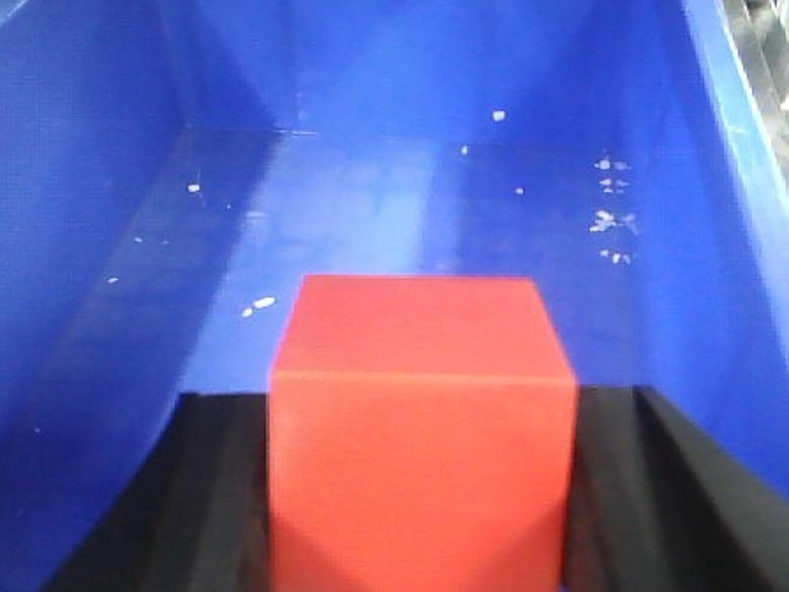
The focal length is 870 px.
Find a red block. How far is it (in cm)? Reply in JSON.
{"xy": [425, 464], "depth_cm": 10.2}
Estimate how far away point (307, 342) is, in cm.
10.7
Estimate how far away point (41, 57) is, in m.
0.44
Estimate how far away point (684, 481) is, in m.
0.09
